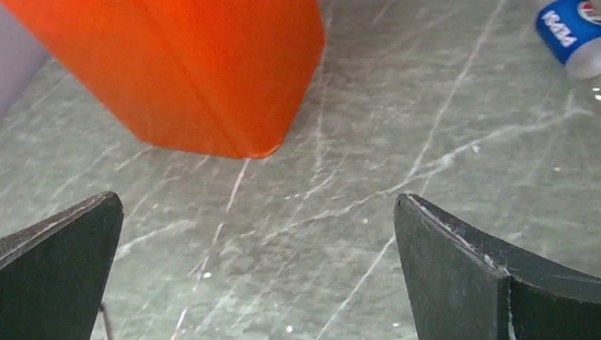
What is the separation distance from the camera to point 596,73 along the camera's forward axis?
0.490 m

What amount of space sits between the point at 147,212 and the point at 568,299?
565 millimetres

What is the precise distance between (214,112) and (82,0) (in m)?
0.168

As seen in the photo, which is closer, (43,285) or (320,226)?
(43,285)

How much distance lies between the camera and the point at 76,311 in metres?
0.117

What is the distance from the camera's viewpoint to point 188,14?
388 mm

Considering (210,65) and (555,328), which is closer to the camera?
(555,328)

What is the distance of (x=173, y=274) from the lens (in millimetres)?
525

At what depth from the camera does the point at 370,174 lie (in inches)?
20.76

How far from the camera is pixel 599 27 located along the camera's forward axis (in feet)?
1.580

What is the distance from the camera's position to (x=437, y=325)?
0.115 metres

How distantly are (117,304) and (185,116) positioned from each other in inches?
8.76

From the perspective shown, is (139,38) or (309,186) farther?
(309,186)

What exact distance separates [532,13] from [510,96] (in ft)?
0.456

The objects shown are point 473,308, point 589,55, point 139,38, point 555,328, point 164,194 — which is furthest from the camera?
point 164,194

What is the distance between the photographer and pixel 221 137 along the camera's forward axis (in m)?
0.553

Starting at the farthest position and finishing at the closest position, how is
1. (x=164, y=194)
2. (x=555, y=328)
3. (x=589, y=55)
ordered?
(x=164, y=194) > (x=589, y=55) > (x=555, y=328)

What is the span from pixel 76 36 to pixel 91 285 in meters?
0.409

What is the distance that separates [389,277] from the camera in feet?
1.505

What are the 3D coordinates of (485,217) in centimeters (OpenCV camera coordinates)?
(17.6, 4.4, 46.6)

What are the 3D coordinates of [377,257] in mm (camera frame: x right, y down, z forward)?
(74, 85, 473)

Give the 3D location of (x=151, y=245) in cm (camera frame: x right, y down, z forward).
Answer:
(-17.6, 8.8, 55.4)

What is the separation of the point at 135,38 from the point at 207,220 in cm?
22.4
